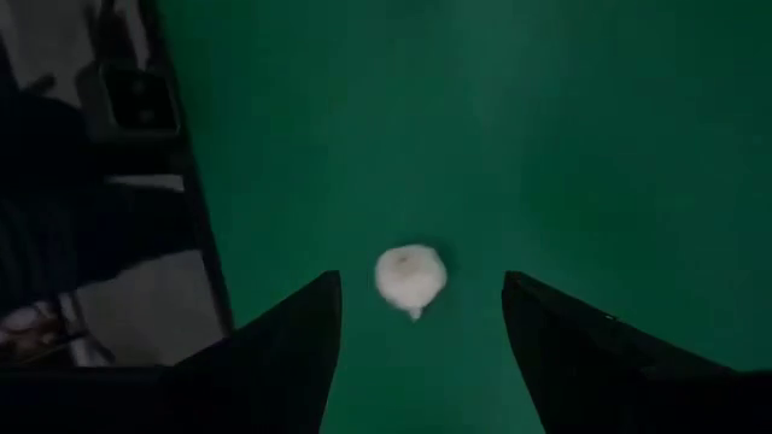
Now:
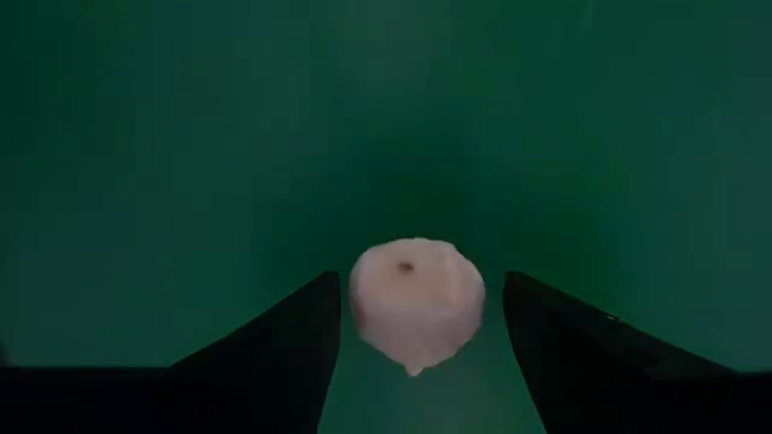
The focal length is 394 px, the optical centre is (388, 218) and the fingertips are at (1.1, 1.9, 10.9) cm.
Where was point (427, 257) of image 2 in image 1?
[415, 254]
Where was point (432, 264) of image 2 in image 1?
[417, 257]
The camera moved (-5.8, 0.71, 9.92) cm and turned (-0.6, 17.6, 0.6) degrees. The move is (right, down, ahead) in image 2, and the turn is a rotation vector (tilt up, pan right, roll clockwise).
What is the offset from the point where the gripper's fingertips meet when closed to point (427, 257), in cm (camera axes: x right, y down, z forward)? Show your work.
Same point in image 1: (415, 254)
Lens distortion: small
Corrected for the turn = (415, 254) rotated by (0.6, -17.6, -0.6) degrees = (293, 251)
Parallax in x = 293 - 427 = -134 px
Pixels from centre = 293 - 388 = -95 px
Depth = (focal length * move right - pixels from centre * move ahead) / parallax = (394 * (-5.8) - (-95) * 9.92) / (-134) = (-2285.2 - (-942.4)) / (-134) = -1342.8 / (-134) = 10.0 cm
Right of the camera = (x - centre x) * depth / focal length = (427 - 388) * 10.0 / 394 = 1.0 cm
Down from the camera = (y - centre y) * depth / focal length = (257 - 218) * 10.0 / 394 = 1.0 cm
Offset = (right, down, depth) - fingertips = (1.0, 1.0, 10.0) - (1.1, 1.9, 10.9) = (-0.1, -0.9, -0.9) cm
Between the fingers? maybe
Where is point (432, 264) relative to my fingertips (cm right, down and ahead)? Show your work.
Same point in image 1: (417, 257)
Lens distortion: small
Corrected for the turn = (417, 257) rotated by (0.6, -17.6, -0.6) degrees = (295, 254)
Parallax in x = 295 - 432 = -137 px
Pixels from centre = 295 - 388 = -93 px
Depth = (focal length * move right - pixels from centre * move ahead) / parallax = (394 * (-5.8) - (-93) * 9.92) / (-137) = (-2285.2 - (-922.56)) / (-137) = -1362.64 / (-137) = 9.9 cm
Right of the camera = (x - centre x) * depth / focal length = (432 - 388) * 9.9 / 394 = 1.1 cm
Down from the camera = (y - centre y) * depth / focal length = (264 - 218) * 9.9 / 394 = 1.2 cm
Offset = (right, down, depth) - fingertips = (1.1, 1.2, 9.9) - (1.1, 1.9, 10.9) = (0.0, -0.7, -1.0) cm
Between the fingers? yes
